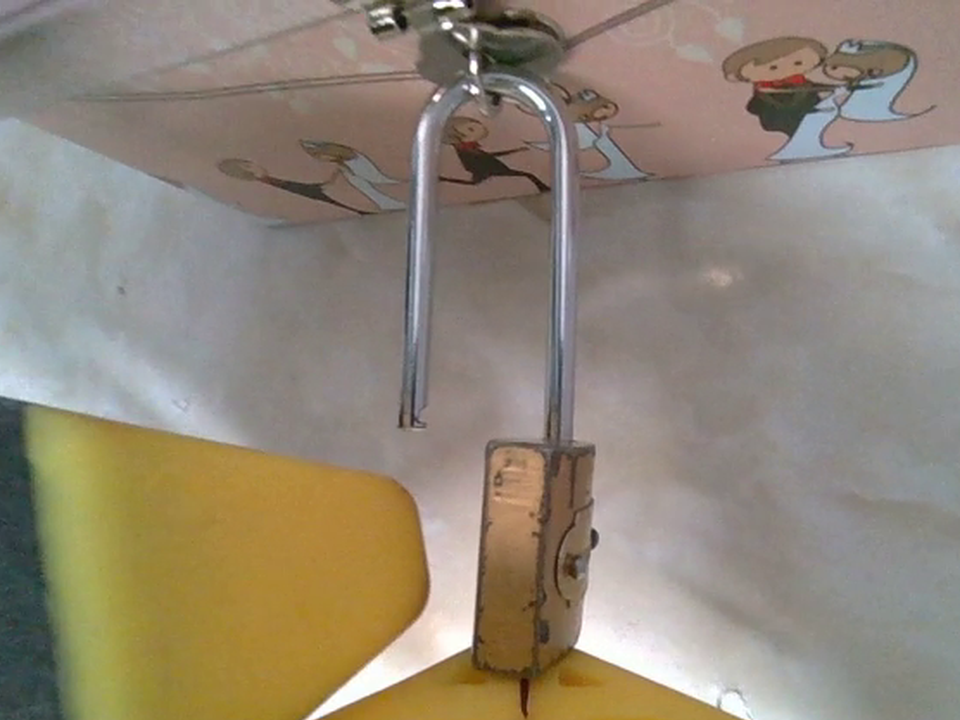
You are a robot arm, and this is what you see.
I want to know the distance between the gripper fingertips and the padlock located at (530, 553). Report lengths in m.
0.027m.
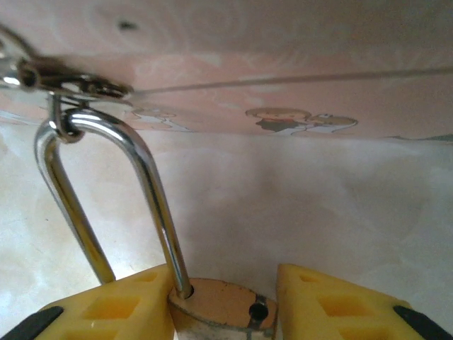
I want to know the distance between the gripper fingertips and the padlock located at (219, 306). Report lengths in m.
0.014m.
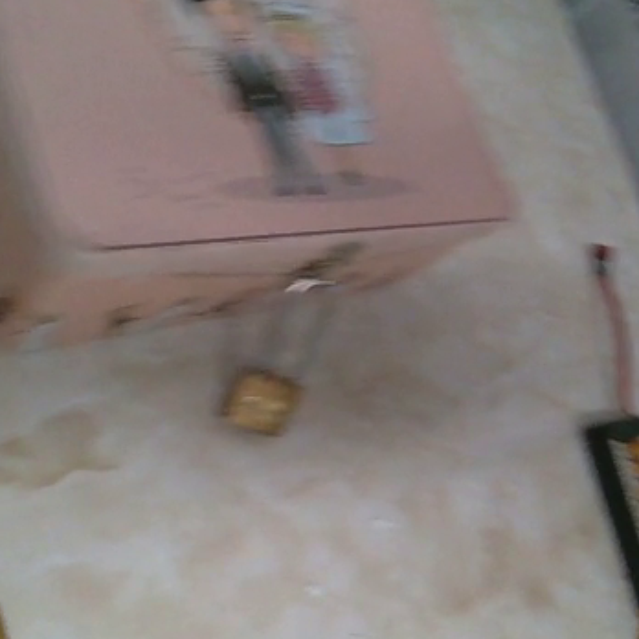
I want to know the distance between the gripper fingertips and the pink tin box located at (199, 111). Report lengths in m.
0.209m.
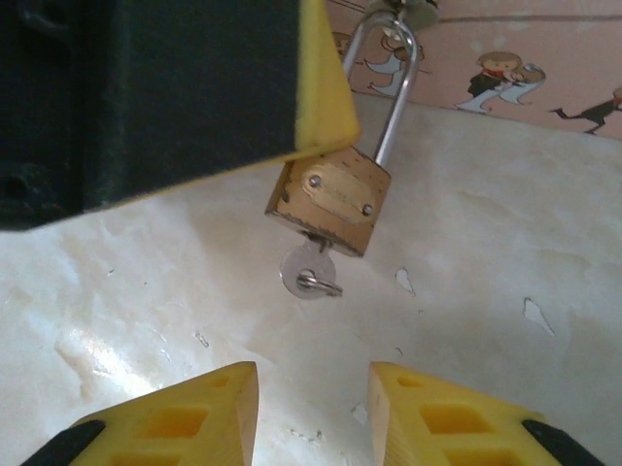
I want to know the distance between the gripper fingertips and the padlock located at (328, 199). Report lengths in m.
0.045m.
